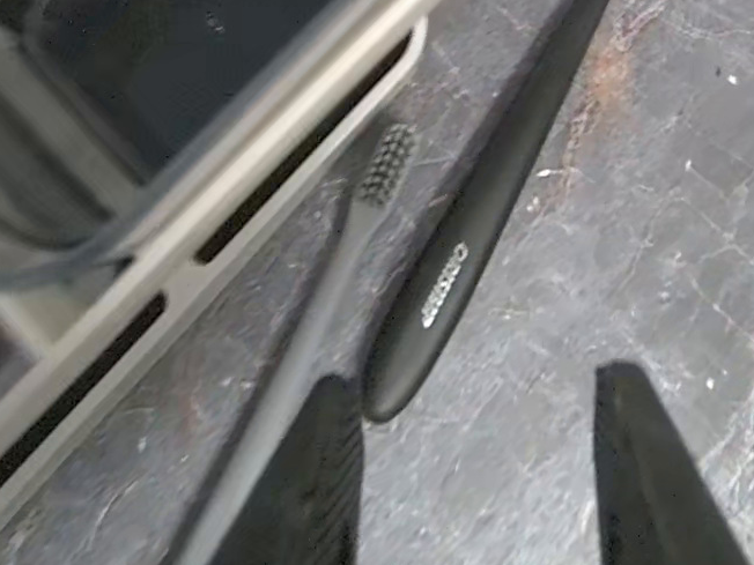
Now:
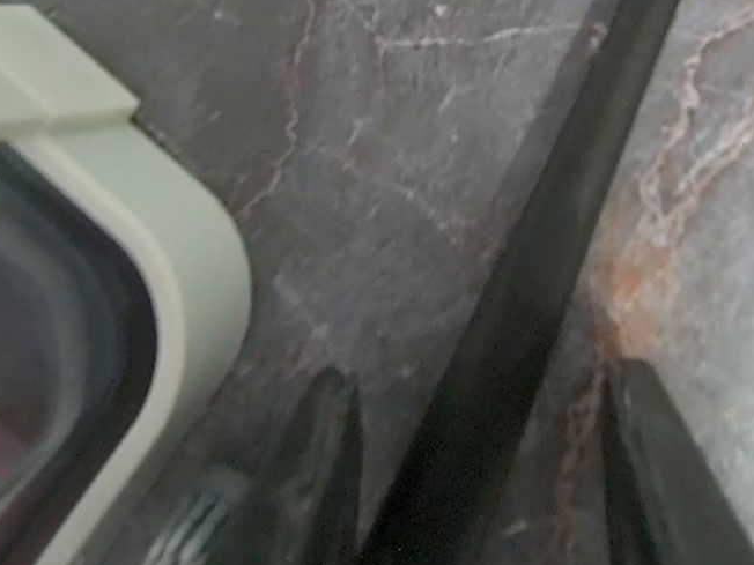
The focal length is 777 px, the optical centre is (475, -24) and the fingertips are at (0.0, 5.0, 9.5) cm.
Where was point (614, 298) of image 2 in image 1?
[597, 72]
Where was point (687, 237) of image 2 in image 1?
[632, 48]
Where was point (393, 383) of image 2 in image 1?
[489, 99]
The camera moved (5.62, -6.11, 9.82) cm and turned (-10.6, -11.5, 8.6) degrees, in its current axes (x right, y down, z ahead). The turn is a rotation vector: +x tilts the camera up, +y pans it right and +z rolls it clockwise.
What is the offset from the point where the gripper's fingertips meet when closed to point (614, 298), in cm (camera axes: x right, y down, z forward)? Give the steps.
Match in image 1: (597, 72)
Lens distortion: small
Corrected for the turn = (597, 72) rotated by (10.6, 11.5, -8.6) degrees = (766, -103)
Disparity in y = -103 − 298 = -401 px
Pixels from centre = -103 − (-24) = -79 px
Depth = (focal length × move down − pixels from centre × move ahead) / disparity = (777 × (-6.11) − (-79) × 9.82) / (-401) = (-4747.47 − (-775.78)) / (-401) = -3971.69 / (-401) = 9.9 cm
Right of the camera ≈ 1.8 cm
Down from the camera ≈ 3.8 cm
Offset = (right, down, depth) − fingertips = (1.8, 3.8, 9.9) − (0.0, 5.0, 9.5) = (1.8, -1.2, 0.4) cm
Would closing now pinch that exact spot? maybe
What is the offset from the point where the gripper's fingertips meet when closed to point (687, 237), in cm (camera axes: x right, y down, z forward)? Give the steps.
Match in image 1: (632, 48)
Lens distortion: small
Corrected for the turn = (632, 48) rotated by (10.6, 11.5, -8.6) degrees = (803, -134)
Disparity in y = -134 − 237 = -371 px
Pixels from centre = -134 − (-24) = -110 px
Depth = (focal length × move down − pixels from centre × move ahead) / disparity = (777 × (-6.11) − (-110) × 9.82) / (-371) = (-4747.47 − (-1080.2)) / (-371) = -3667.27 / (-371) = 9.9 cm
Right of the camera ≈ 2.7 cm
Down from the camera ≈ 3.1 cm
Offset = (right, down, depth) − fingertips = (2.7, 3.1, 9.9) − (0.0, 5.0, 9.5) = (2.7, -1.9, 0.4) cm
Would closing now pinch that exact spot? maybe
